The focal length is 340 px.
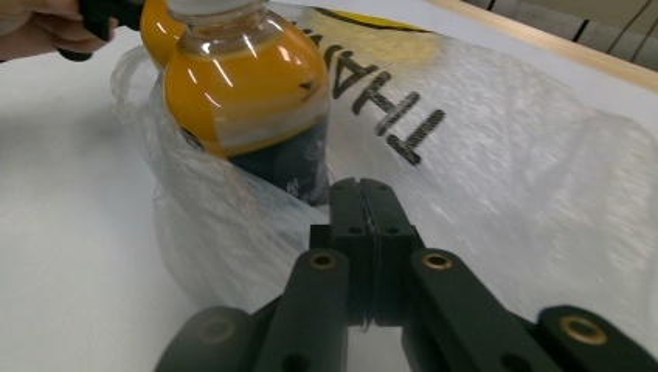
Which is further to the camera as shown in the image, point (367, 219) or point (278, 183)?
point (278, 183)

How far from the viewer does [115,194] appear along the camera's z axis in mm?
255

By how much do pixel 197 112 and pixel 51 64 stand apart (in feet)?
1.414

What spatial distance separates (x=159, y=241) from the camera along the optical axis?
22.2 centimetres

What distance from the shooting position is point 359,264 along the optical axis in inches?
3.07

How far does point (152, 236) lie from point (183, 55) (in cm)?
15.9

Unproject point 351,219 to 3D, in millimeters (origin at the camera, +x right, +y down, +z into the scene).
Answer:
(6, 9, 85)

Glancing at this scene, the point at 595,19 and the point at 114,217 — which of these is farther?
the point at 595,19

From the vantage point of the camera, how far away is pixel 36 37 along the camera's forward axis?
0.248 meters

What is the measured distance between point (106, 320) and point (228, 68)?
6.82 inches

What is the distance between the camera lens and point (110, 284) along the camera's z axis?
206 mm

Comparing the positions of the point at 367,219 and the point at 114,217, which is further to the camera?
the point at 114,217

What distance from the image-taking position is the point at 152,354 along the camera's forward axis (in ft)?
0.583

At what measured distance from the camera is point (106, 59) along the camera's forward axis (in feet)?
1.293

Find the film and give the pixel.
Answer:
[480,155]

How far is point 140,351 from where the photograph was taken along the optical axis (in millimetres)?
179

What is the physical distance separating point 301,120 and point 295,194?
2.8 centimetres

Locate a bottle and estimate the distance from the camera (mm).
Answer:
(239, 86), 102 mm

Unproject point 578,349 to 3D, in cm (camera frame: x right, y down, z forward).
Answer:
(3.7, 2.4, 5.0)
